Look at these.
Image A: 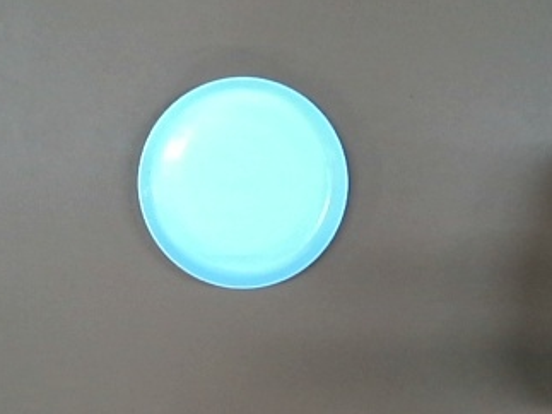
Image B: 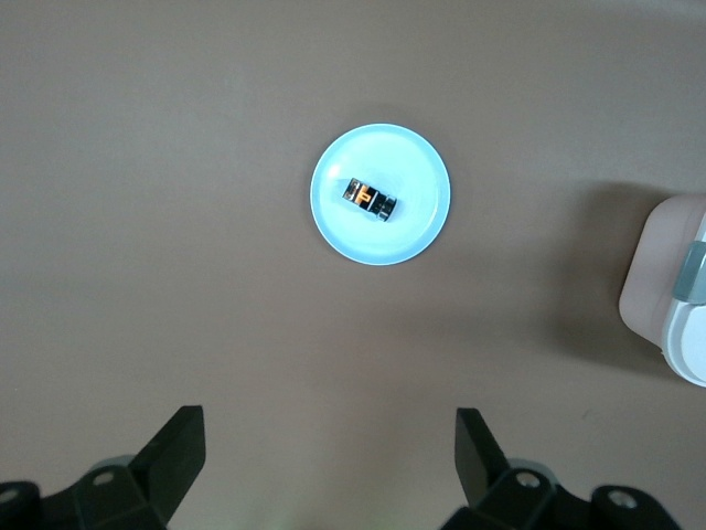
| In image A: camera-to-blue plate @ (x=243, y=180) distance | 604 mm |
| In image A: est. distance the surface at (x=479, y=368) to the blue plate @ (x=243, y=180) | 289 mm |
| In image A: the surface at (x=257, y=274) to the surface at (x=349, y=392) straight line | 147 mm |
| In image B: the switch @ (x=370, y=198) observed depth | 550 mm |
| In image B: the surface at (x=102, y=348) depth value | 633 mm |
